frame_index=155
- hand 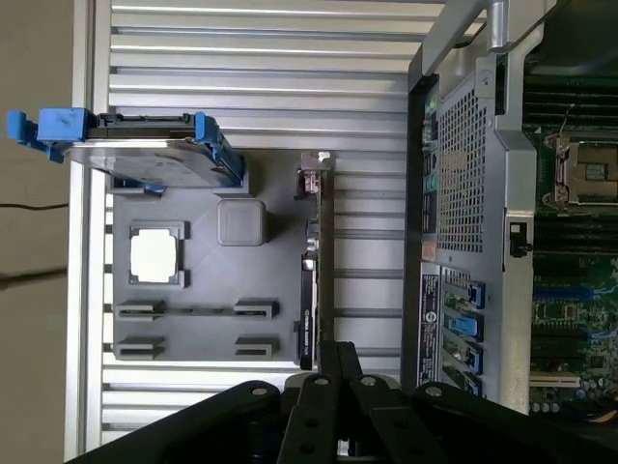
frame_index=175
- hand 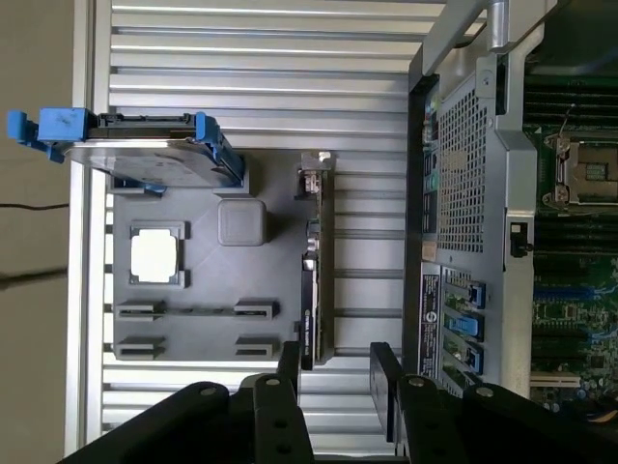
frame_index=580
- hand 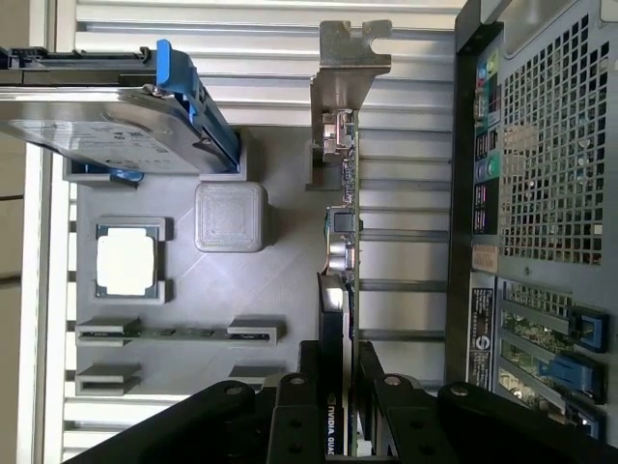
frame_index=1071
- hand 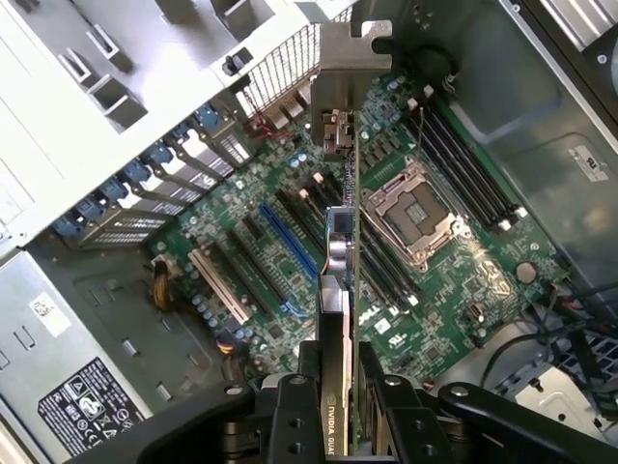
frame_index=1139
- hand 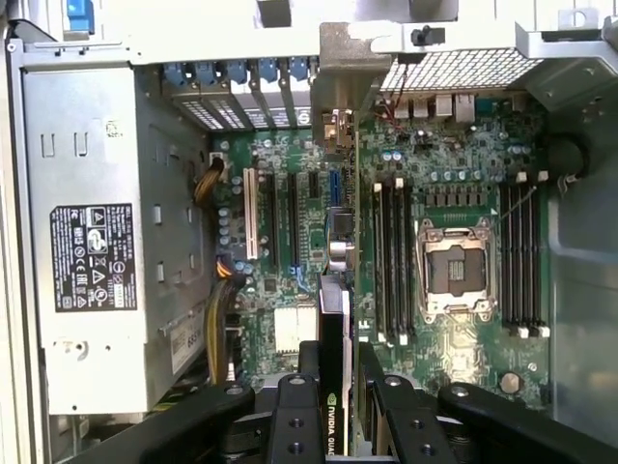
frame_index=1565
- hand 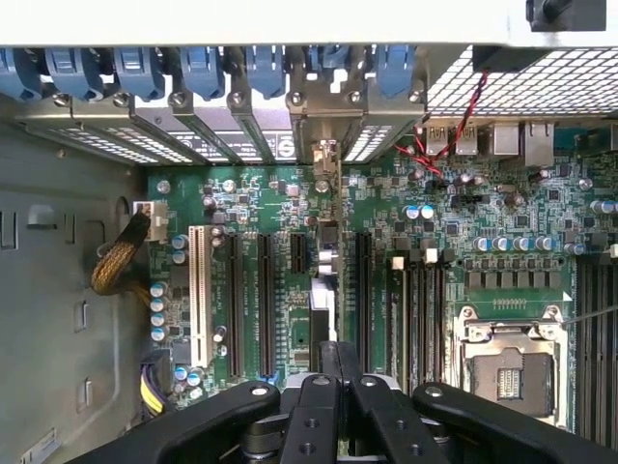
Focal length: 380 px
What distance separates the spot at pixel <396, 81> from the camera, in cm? 12.0 centimeters
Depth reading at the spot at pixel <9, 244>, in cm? 13.9 centimeters
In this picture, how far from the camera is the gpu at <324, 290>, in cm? 17.7 centimeters
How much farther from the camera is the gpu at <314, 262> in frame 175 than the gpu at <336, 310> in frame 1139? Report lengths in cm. 15.9 centimeters
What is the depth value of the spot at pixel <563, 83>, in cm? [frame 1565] 15.8 centimeters
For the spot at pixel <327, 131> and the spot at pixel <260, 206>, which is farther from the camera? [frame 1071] The spot at pixel <260, 206>
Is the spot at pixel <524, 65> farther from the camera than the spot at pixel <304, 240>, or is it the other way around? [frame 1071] The spot at pixel <304, 240>
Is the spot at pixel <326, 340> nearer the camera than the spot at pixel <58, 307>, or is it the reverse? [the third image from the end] The spot at pixel <326, 340>
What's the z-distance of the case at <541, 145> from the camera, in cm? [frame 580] 19.7 centimeters
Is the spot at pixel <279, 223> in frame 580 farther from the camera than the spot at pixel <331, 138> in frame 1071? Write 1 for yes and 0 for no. 1
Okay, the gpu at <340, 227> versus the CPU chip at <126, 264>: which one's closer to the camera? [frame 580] The gpu
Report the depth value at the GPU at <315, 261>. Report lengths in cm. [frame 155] 30.3 centimeters
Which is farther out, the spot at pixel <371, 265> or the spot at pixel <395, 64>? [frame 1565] The spot at pixel <371, 265>
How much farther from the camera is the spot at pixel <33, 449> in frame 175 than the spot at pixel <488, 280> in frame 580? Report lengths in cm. 91.1 centimeters
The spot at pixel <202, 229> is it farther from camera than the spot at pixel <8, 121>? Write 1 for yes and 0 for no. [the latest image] 1
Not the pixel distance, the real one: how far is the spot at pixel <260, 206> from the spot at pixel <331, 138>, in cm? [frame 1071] 20.4 centimeters
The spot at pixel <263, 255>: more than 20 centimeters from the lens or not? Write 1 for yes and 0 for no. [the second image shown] 1
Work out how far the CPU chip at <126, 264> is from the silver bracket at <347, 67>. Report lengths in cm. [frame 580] 22.5 centimeters
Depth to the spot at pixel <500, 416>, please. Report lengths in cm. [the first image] 9.4 centimeters
